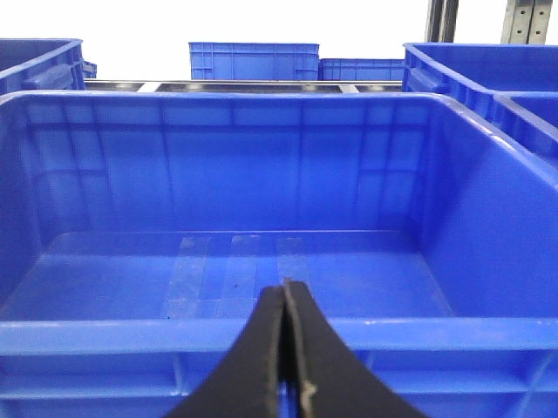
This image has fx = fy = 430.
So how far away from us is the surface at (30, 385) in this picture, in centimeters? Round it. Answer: Around 16 centimeters
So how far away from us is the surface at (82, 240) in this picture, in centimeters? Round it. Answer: Around 43 centimeters
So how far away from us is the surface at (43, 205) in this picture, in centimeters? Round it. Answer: Around 41 centimeters
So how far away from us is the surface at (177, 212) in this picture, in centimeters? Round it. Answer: Around 44 centimeters
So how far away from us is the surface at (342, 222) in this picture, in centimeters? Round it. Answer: Around 45 centimeters
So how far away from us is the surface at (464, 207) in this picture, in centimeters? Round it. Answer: Around 34 centimeters
